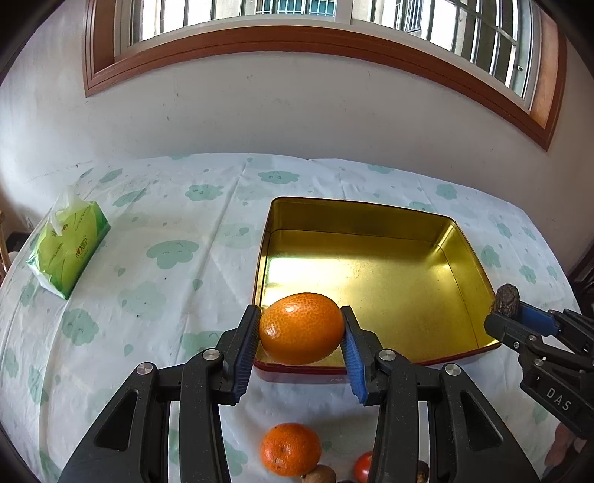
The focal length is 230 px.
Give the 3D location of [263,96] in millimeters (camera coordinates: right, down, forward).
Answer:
(-83, -358, 437)

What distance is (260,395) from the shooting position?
15.2 centimetres

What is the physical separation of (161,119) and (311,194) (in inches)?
19.40

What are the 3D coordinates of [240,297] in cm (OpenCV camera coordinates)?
(-5.6, 4.4, 21.2)

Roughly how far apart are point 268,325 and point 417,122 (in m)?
0.583

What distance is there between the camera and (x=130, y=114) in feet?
1.427

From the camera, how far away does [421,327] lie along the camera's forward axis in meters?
0.200

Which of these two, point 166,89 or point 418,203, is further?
point 166,89

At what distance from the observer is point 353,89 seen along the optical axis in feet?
1.350

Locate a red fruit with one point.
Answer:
(364,466)

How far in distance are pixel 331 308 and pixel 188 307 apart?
15.6 cm

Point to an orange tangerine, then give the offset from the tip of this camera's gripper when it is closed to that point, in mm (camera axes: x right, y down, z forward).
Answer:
[302, 327], offset (2, -2, -36)

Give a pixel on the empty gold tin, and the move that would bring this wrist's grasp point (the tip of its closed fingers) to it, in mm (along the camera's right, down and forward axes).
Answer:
(375,275), offset (85, -8, 111)

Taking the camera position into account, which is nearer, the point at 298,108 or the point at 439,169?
the point at 298,108

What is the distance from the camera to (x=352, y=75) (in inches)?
15.26

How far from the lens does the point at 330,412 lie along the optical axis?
14.5cm

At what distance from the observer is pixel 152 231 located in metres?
0.262

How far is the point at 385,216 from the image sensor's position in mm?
255

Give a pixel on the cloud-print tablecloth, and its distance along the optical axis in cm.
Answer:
(156, 208), 29.4 cm

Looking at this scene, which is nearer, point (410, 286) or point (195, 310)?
point (195, 310)

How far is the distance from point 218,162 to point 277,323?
38.1 centimetres

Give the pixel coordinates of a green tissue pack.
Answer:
(69, 247)
